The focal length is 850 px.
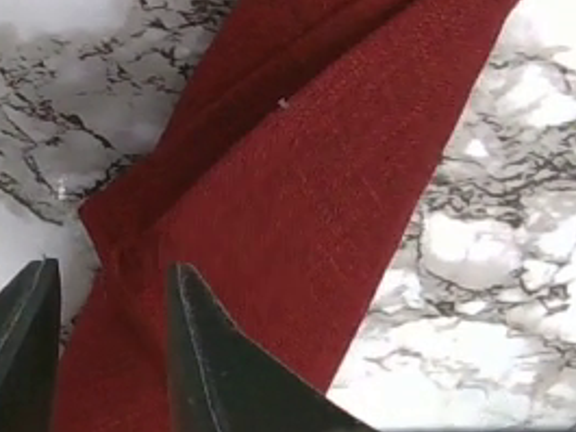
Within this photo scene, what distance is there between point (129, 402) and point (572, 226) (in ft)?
0.504

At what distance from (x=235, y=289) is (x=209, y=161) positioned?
0.030 metres

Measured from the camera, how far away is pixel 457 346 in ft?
0.924

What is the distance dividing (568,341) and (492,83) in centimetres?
10.5

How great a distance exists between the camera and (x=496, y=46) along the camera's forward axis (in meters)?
0.237

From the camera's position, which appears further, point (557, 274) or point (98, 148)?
point (557, 274)

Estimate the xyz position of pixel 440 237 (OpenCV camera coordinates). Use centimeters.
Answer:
(4.3, 0.6, 25.9)

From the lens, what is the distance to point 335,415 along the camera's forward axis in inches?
3.39

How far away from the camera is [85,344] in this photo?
0.666ft

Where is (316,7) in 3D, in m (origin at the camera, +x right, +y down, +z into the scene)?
(0.005, -0.042, 0.173)

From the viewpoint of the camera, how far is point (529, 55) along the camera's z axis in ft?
0.800

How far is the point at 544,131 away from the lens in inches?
10.17

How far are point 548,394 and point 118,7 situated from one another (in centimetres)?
20.5

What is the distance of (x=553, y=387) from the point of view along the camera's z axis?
30.9cm

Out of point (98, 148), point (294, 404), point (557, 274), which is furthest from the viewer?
point (557, 274)

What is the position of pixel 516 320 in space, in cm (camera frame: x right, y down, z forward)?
(7.1, 3.3, 28.7)

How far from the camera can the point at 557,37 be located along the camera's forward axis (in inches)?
9.67

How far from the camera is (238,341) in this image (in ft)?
0.350

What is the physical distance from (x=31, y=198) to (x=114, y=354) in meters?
0.043

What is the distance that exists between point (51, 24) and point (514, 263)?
0.163m

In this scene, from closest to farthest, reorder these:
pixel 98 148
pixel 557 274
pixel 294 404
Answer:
pixel 294 404 → pixel 98 148 → pixel 557 274
